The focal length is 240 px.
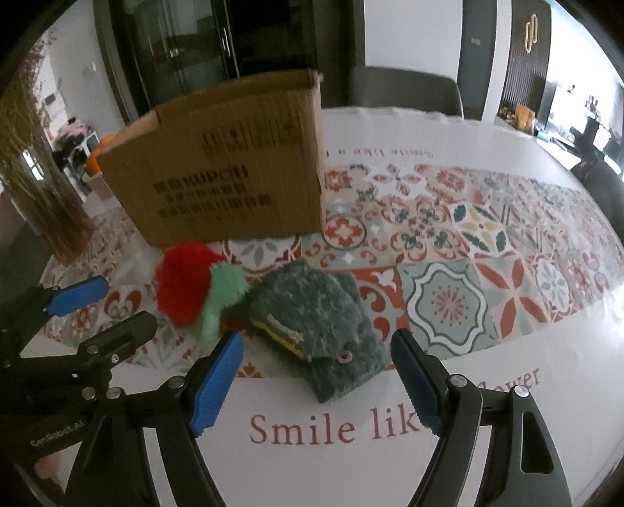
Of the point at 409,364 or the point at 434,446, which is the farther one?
the point at 434,446

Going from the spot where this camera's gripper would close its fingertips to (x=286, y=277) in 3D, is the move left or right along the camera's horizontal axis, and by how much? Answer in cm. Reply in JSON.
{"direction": "left", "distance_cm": 2.5}

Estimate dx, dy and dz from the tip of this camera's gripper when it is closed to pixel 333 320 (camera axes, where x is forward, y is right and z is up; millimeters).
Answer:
(42, 12, -1)

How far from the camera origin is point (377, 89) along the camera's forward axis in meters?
0.52

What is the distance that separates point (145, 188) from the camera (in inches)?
7.54

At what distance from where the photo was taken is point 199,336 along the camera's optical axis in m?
0.17

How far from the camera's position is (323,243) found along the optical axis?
25.7cm

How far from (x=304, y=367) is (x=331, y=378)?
0.03 metres

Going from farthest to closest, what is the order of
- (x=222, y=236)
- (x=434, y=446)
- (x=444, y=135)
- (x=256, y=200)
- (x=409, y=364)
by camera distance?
(x=444, y=135) > (x=222, y=236) > (x=256, y=200) > (x=434, y=446) > (x=409, y=364)

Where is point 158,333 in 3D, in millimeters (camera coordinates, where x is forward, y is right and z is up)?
(206, -165, -68)

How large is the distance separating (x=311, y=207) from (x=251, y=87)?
187 millimetres

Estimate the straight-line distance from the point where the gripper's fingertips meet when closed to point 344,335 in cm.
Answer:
4.2

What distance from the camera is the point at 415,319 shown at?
20.0 centimetres

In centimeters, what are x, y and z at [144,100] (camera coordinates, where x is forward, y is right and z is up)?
(101.9, -117.7, 115.6)

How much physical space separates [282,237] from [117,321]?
9.27 inches

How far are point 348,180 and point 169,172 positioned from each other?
23.1 centimetres

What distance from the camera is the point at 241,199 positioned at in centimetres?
21.6

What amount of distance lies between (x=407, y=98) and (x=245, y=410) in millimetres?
774

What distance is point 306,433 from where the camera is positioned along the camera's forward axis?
0.15 m

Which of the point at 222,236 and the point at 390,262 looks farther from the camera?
the point at 222,236

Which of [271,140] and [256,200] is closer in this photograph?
[271,140]

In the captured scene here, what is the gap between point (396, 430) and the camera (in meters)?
0.15

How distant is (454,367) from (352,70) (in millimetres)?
705

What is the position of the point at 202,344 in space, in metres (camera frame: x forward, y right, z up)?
(0.198, -0.105, -0.071)

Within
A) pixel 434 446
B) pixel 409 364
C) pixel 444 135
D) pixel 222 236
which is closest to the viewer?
pixel 409 364

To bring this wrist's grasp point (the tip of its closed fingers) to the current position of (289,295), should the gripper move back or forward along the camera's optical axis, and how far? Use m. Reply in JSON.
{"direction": "forward", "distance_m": 0.055}

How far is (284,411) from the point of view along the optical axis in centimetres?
16.4
